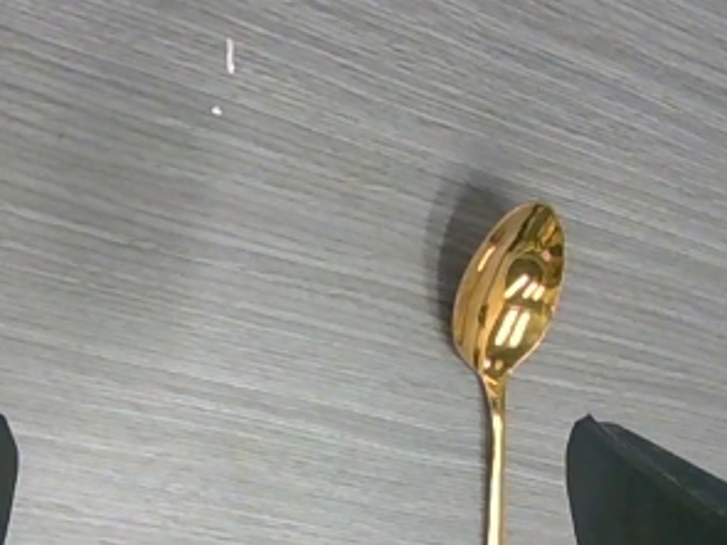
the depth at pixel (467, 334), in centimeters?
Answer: 33.5 cm
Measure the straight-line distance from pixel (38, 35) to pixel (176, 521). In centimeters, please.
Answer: 16.0 cm
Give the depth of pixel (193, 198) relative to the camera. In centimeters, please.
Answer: 30.9 cm
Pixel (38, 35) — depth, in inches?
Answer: 11.3 in
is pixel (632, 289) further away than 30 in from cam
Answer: no
